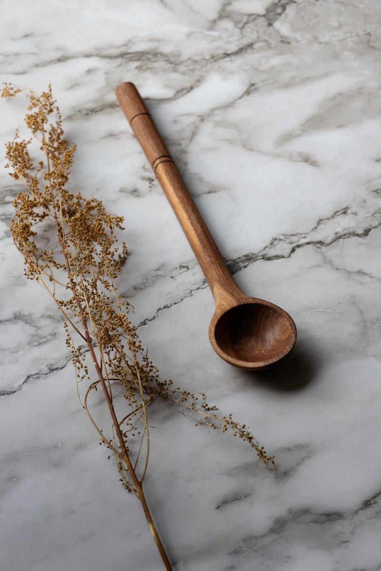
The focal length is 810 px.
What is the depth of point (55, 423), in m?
0.52
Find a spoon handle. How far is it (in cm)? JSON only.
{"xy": [177, 194], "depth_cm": 57.8}
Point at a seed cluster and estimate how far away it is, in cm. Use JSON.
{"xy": [93, 289], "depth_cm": 54.1}
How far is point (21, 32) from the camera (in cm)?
68.8
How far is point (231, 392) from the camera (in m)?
0.53
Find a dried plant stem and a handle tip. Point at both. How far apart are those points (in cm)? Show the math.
Dried plant stem: at (114, 421), depth ≈ 49.9 cm
Handle tip: at (130, 100), depth ≈ 62.5 cm
Difference across the image ≈ 22.6 cm
Depth difference = 62.5 - 49.9 = 12.6 cm
Straight-line distance = √(difference across the image² + depth difference²) = √(22.6² + 12.6²) = 25.9 cm
